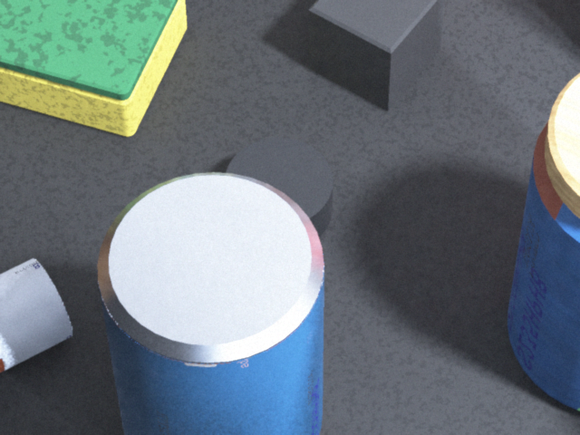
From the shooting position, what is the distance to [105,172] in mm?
773

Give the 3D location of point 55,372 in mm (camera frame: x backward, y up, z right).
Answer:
(-721, -59, -89)

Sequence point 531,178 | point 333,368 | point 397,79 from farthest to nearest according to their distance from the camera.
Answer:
1. point 397,79
2. point 333,368
3. point 531,178

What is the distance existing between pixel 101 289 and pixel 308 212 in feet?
0.467

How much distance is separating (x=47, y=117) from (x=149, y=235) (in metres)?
0.181

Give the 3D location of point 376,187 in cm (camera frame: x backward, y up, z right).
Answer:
(-76.8, 1.2, 3.5)

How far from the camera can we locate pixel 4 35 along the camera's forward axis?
77.4cm

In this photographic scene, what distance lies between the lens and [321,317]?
2.080 ft

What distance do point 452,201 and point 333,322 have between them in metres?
0.074

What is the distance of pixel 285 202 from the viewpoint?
630 millimetres

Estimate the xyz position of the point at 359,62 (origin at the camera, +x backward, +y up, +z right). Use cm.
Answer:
(-77.5, 6.3, 2.8)

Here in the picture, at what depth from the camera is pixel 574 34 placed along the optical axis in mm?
812

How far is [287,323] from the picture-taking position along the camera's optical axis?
606 millimetres

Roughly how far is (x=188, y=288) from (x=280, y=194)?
48mm

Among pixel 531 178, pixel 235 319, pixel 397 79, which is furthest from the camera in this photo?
pixel 397 79

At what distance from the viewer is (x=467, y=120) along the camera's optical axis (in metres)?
0.787

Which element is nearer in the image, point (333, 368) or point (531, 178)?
point (531, 178)

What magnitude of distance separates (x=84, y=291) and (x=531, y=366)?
0.175m

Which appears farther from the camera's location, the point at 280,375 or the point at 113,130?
the point at 113,130

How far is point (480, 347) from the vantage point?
0.725 metres

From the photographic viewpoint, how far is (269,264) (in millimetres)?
616

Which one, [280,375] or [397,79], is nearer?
[280,375]

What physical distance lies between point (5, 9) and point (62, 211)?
89 mm
